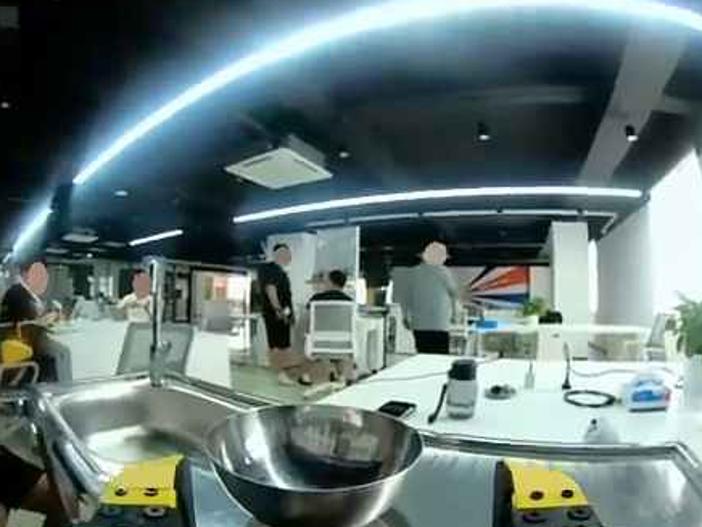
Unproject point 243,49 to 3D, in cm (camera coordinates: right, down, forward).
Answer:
(-78.3, -162.7, 209.4)

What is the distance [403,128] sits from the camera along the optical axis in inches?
128.10

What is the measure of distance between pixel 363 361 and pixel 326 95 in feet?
10.10

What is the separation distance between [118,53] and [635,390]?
134.55 inches

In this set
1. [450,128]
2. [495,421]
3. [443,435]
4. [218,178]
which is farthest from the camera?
[218,178]

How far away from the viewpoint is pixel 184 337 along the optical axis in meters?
1.06

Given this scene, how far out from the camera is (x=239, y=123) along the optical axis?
3.04 meters

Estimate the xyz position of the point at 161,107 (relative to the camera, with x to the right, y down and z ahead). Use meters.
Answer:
(-1.641, -1.423, 2.439)

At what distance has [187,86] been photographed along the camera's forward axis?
2.39 meters

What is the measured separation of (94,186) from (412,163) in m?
4.35

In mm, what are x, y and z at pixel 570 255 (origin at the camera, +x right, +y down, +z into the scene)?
(3427, -210, 4534)

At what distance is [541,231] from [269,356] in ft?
14.88

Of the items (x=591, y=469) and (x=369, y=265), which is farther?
(x=369, y=265)

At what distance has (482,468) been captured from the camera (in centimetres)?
35.4

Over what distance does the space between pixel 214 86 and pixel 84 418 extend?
252.4 cm

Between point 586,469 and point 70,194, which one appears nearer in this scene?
point 586,469

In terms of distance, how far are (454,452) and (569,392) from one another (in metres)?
0.62

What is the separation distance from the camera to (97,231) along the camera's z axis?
15.885 feet

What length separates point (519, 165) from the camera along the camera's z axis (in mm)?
3716

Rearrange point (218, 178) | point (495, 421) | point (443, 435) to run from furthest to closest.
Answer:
1. point (218, 178)
2. point (495, 421)
3. point (443, 435)

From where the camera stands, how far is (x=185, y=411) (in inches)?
26.35

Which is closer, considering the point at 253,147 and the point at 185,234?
the point at 253,147

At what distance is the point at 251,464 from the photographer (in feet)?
0.87
